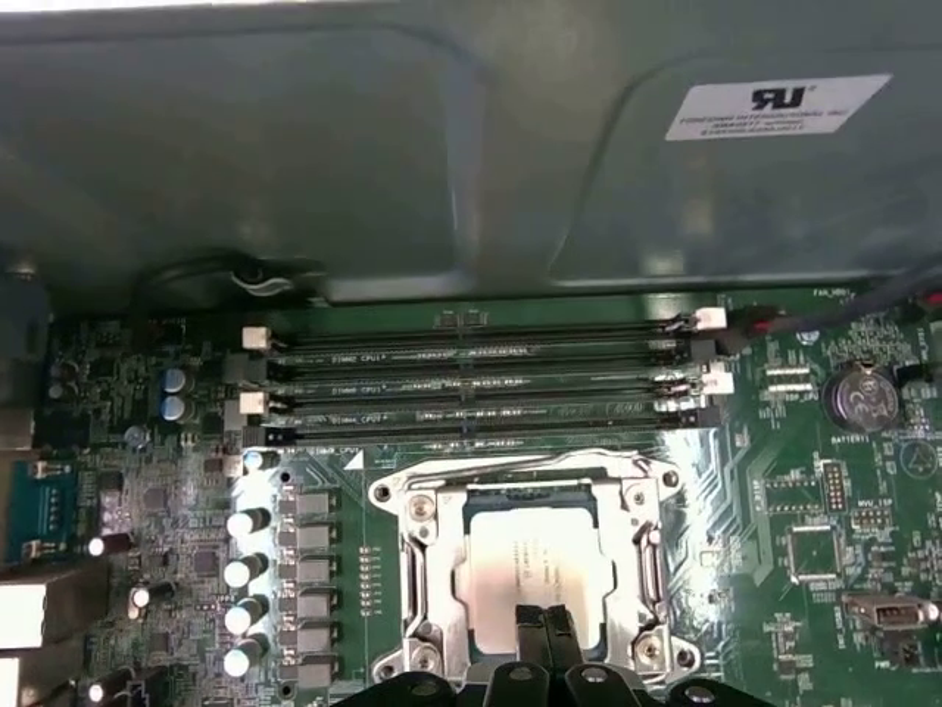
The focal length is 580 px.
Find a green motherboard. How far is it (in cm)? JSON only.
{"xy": [824, 488], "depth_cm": 19.2}
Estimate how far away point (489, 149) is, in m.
0.11
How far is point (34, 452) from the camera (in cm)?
19.0
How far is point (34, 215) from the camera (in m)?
0.12
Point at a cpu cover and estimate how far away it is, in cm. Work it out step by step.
Position in the image: (518, 475)
Opposite edges: (400, 568), (665, 566)
Apparent span = sqrt((665 - 400)^2 + (568 - 566)^2) = 265 px
Actual span: about 8.3 cm
Depth = focal length * actual span / apparent span = 580 * 8.3 / 265 = 18.2 cm
